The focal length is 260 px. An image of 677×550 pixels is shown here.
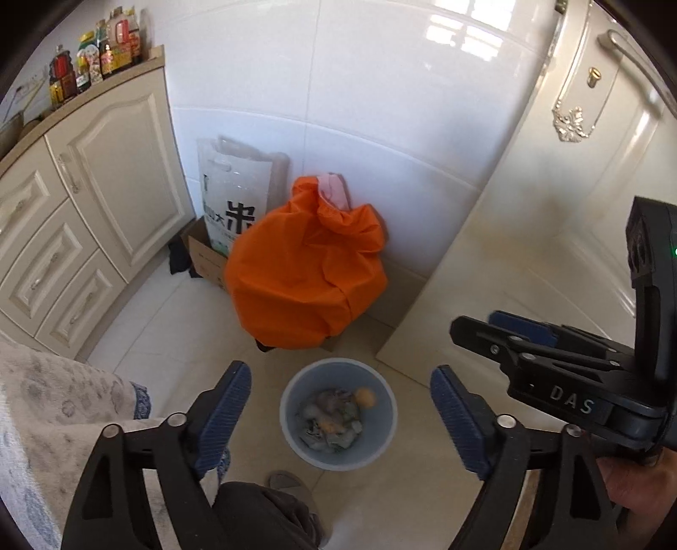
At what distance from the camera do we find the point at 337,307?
0.50m

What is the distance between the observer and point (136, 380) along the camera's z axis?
2.199ft

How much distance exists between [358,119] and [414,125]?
0.10 metres

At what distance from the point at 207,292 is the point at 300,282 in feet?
1.77

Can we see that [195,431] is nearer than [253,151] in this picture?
Yes

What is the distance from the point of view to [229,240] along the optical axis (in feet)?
2.17

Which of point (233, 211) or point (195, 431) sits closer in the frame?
point (195, 431)

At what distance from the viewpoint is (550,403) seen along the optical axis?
8.5cm

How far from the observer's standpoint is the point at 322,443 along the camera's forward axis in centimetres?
63.7

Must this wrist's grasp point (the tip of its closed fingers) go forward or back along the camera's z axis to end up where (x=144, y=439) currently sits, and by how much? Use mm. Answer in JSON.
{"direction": "back", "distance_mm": 66}

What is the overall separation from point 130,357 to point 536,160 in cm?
115.0

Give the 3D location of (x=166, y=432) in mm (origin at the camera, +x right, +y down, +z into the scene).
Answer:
(-60, 47, 68)

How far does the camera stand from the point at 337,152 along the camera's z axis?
1.575ft

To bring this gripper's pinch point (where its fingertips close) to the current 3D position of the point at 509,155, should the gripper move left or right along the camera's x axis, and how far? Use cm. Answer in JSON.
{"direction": "right", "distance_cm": 20.4}

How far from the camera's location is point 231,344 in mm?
803

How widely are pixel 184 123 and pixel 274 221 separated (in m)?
0.53

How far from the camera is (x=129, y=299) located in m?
0.79

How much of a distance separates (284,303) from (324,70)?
0.45m

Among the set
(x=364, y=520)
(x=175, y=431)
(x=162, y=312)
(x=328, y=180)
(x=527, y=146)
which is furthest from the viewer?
(x=162, y=312)

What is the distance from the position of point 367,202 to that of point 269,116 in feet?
0.97

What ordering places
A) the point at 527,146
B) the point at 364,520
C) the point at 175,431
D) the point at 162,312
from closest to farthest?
1. the point at 175,431
2. the point at 527,146
3. the point at 364,520
4. the point at 162,312

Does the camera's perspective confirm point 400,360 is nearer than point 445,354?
No

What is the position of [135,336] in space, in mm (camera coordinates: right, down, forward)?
(-745, 144, 743)

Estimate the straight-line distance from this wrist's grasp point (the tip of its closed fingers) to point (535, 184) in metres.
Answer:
0.30

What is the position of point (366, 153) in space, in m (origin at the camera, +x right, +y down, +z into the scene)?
(0.048, -0.274, 0.454)

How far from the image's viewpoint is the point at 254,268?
0.48 m

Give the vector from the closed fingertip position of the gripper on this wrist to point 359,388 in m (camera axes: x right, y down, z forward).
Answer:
(0.047, 0.191, 0.494)
